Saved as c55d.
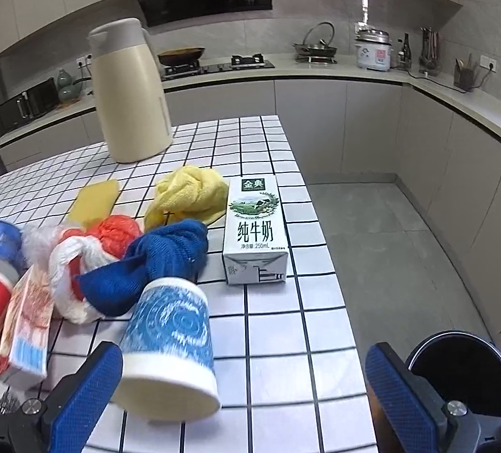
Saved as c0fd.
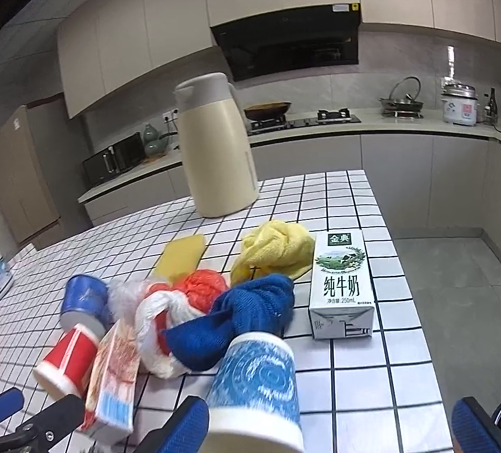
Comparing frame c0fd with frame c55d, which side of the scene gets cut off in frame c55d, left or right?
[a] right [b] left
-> b
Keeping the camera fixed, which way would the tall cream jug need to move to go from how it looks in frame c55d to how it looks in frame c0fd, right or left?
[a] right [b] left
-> a
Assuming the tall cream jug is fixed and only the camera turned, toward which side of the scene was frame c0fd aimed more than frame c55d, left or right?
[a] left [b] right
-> a
